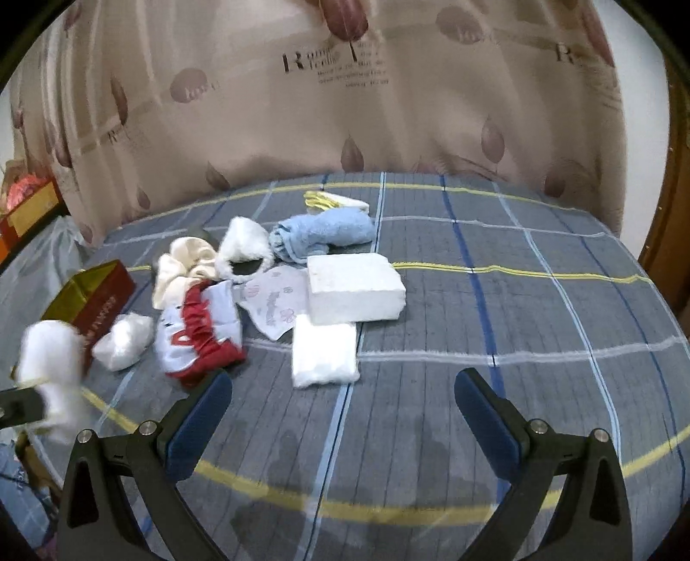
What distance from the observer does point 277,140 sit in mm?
425

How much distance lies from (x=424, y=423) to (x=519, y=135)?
0.495m

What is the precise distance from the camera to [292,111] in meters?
0.387

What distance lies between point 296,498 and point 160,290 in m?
0.238

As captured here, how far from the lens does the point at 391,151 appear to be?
0.414 meters

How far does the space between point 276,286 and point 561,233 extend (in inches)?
15.33

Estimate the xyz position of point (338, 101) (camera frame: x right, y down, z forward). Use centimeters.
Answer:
(-0.8, -32.1, 36.2)

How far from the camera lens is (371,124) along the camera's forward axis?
0.382 meters

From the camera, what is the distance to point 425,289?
0.233 metres

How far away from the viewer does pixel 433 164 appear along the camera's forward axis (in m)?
0.424

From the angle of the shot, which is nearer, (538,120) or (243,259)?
(243,259)

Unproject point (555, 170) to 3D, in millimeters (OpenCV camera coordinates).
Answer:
(416, -241, 356)

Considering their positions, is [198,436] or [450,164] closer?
[198,436]

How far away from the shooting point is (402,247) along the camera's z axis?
0.943 ft

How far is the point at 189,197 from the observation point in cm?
52.2

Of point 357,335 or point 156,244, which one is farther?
point 156,244

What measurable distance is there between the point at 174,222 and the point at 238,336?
1.417 feet

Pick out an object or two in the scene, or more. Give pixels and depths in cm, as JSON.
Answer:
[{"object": "white foam block", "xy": [354, 286], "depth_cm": 18.7}, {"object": "blue towel", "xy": [324, 237], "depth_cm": 27.2}]
